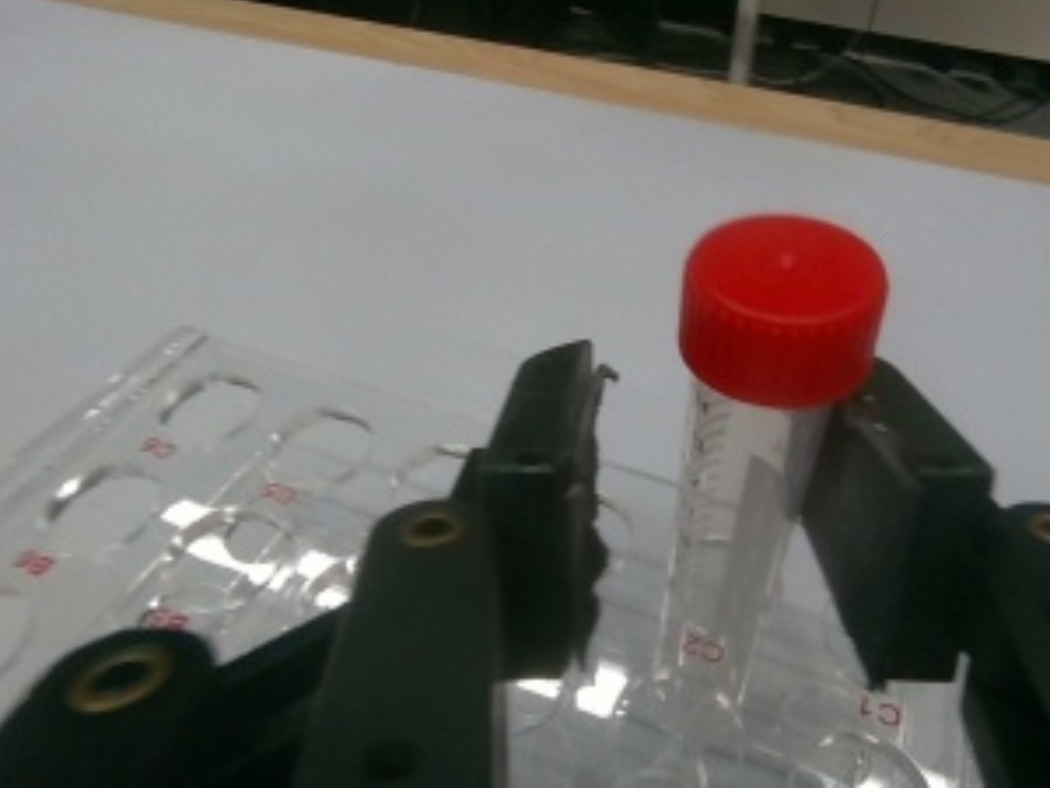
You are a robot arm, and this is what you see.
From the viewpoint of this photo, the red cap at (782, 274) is 6.5 cm away.
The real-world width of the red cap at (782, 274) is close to 1.7 cm.
